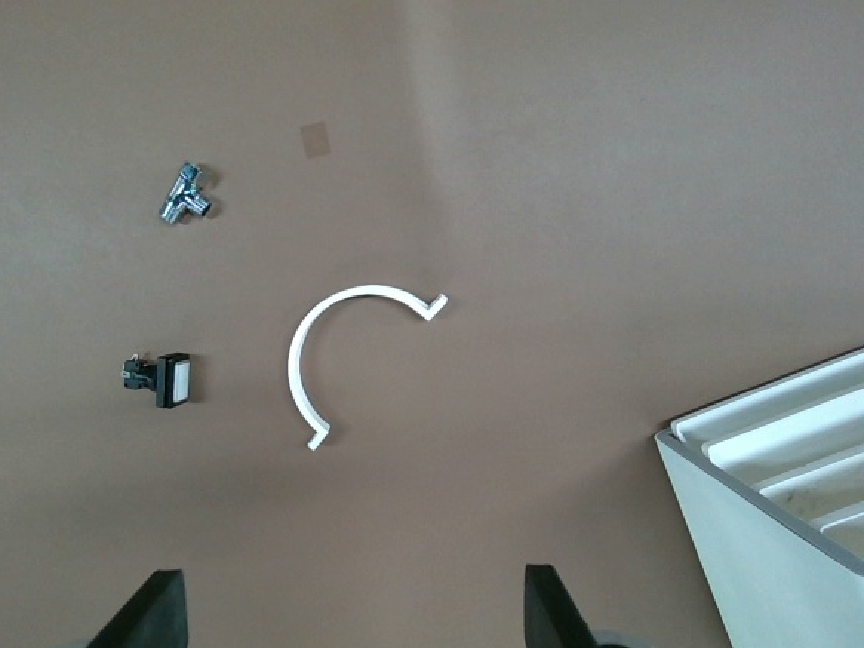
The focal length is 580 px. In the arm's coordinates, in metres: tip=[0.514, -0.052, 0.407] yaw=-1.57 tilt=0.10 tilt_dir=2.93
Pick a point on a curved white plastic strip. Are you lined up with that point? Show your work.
Curved white plastic strip: pixel (371, 289)
Where the gripper would land: (393, 346)
Offset right in the image ~ -0.020 m
Offset up in the image ~ 0.056 m
Image right, in the arm's axes = (cos(yaw), sin(yaw)) = (cos(-1.57), sin(-1.57)) = (0.001, -1.000)
Image up, in the arm's axes = (-sin(yaw), cos(yaw)) = (1.000, 0.001)
Move = offset right * image right + offset up * image up = -0.020 * (0.001, -1.000) + 0.056 * (1.000, 0.001) = (0.056, 0.020) m
Target = tip + move = (0.514, -0.052) + (0.056, 0.020) = (0.570, -0.032) m
Length of the move = sqrt(0.056**2 + 0.020**2) = 0.059 m
Lined up (within 0.02 m)? 0.059 >= 0.02, so no
